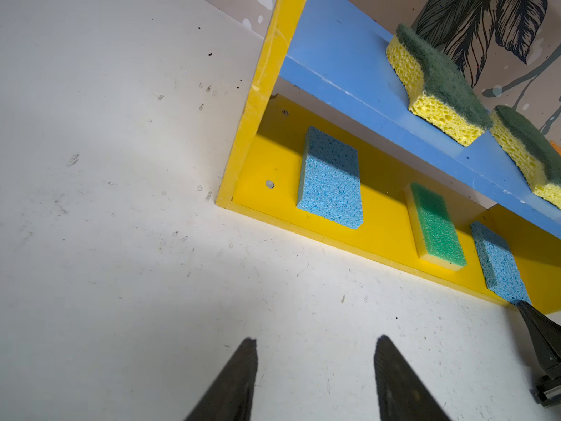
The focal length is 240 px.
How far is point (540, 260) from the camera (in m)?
0.400
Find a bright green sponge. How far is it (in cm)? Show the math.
Position in the image: (437, 226)
Edge pixels: (416, 182), (445, 268)
Apparent span = sqrt((445 - 416)^2 + (268 - 182)^2) = 91 px
Actual span: about 12.1 cm
Depth = focal length * actual span / apparent span = 240 * 12.1 / 91 = 31.9 cm
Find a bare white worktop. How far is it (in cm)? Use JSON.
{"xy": [122, 185], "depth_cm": 19.3}
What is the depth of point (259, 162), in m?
0.261
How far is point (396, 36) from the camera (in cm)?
21.4
